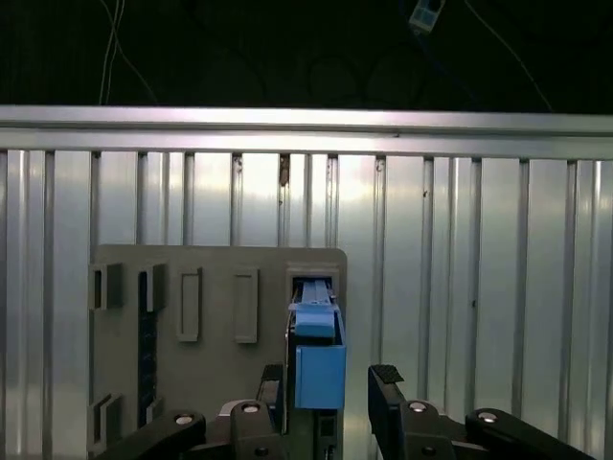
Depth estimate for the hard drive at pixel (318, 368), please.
about 15.8 cm
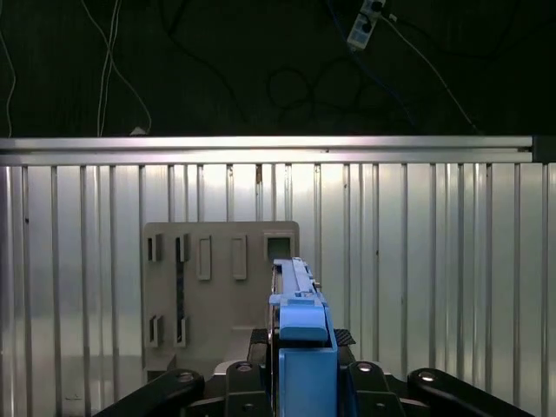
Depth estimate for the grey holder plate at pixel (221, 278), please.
about 46.4 cm
